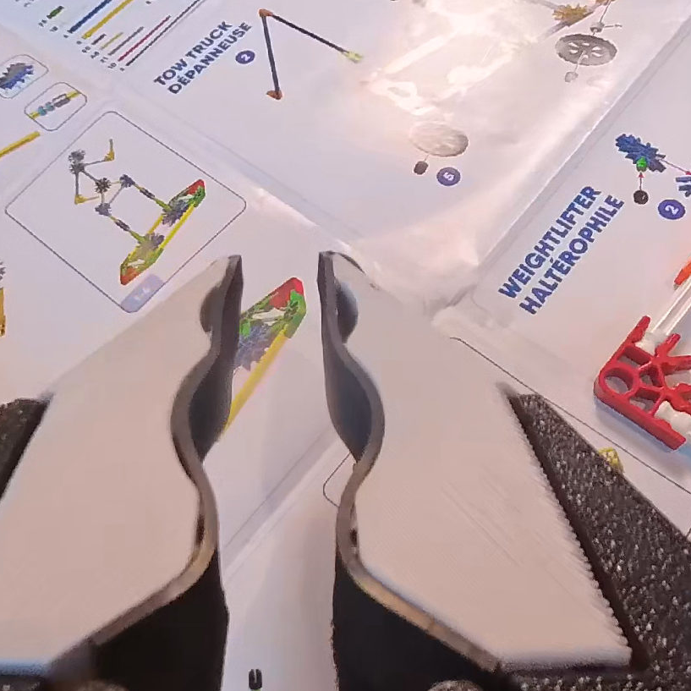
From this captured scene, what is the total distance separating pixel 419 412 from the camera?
0.10 meters

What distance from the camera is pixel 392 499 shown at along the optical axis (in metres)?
0.08

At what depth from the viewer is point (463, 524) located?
7.9cm

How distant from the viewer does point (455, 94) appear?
0.22 m

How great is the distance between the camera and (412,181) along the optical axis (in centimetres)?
20.9

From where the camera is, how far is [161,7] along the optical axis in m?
0.26

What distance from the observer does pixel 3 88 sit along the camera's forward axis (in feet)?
0.80
